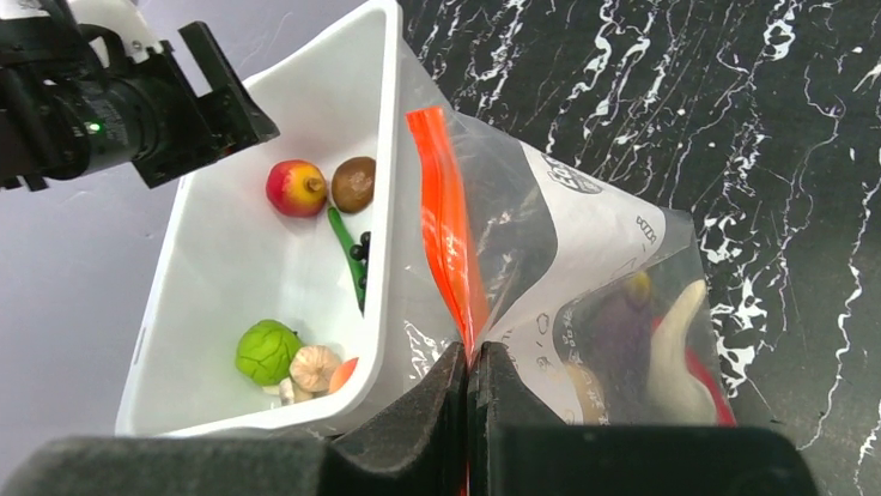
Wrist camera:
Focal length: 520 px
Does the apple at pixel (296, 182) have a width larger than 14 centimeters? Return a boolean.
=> False
